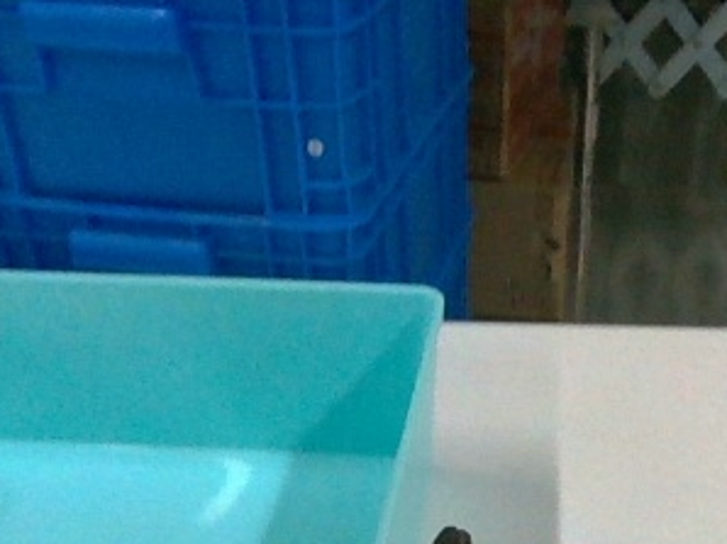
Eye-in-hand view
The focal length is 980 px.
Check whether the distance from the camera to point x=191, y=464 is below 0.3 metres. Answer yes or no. no
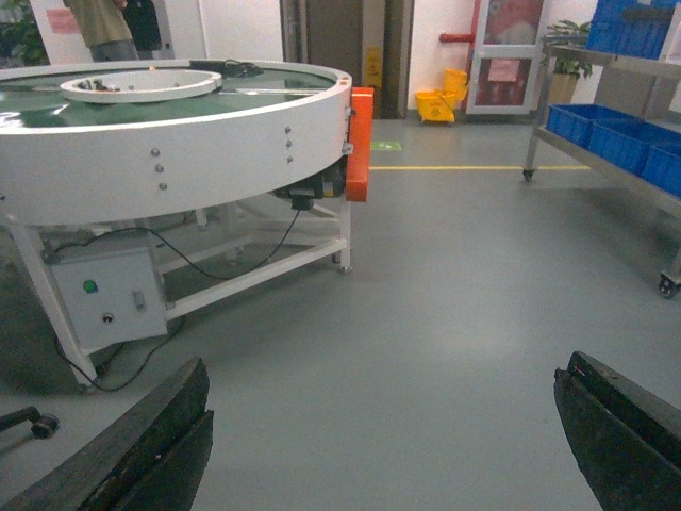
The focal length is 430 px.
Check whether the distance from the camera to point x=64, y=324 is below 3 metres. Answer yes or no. yes
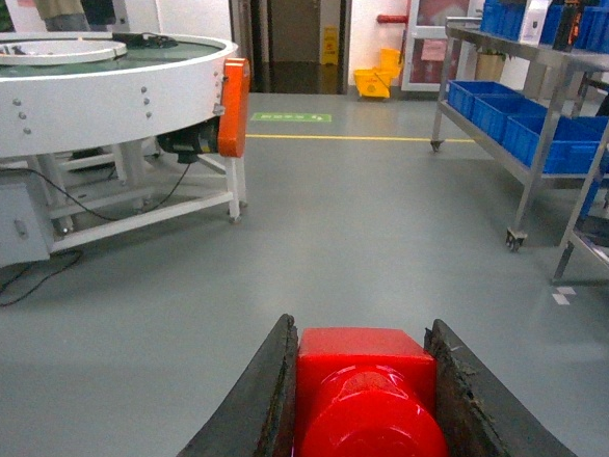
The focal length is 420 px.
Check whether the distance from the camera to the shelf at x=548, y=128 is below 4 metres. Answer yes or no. yes
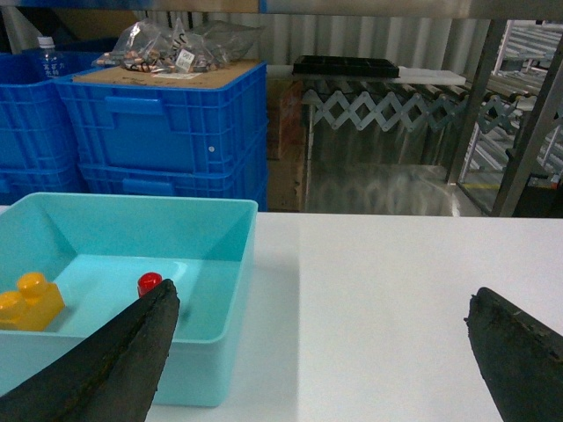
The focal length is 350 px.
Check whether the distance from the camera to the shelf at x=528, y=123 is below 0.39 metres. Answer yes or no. no
